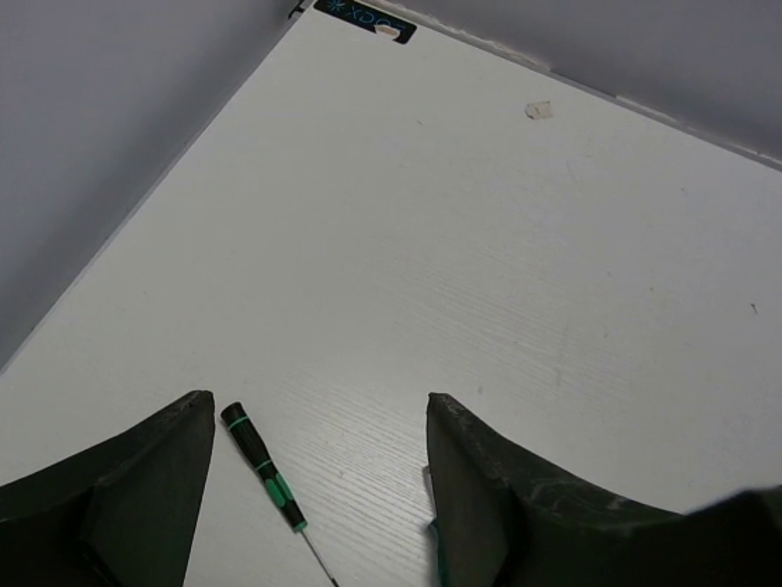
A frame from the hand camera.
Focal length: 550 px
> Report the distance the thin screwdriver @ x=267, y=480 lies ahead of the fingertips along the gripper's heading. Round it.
The thin screwdriver @ x=267, y=480: 8 cm.
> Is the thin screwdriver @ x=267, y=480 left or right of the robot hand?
Left, judging by the image.
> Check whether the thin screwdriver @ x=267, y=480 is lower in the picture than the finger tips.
Yes.
